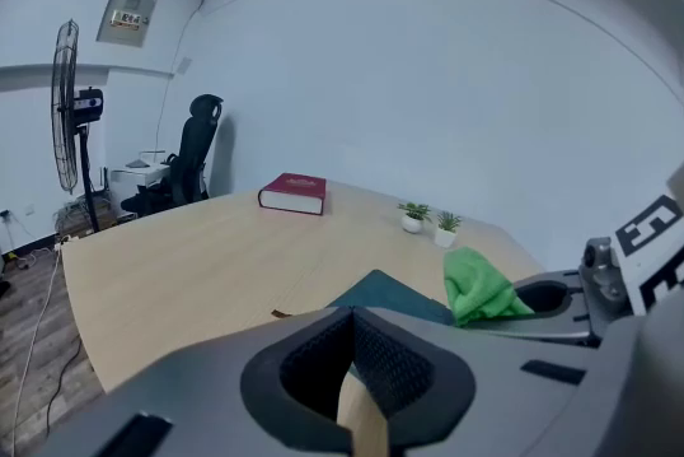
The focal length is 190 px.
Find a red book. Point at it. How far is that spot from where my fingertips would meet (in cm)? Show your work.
Where the fingertips would meet: at (362, 298), depth ≈ 11.0 cm
Red book: at (293, 192), depth ≈ 49.9 cm
Ahead = object depth - fingertip depth = 49.9 - 11.0 = 38.9 cm
Right of the fingertips ≈ -15.9 cm
Down from the fingertips ≈ -10.0 cm
Distance = √(ahead² + right² + down²) = √(38.9² + (-15.9)² + (-10.0)²) = 43.2 cm
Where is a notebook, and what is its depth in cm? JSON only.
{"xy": [378, 293], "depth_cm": 24.8}
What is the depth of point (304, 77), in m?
0.975
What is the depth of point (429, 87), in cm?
79.4
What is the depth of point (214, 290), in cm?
20.7
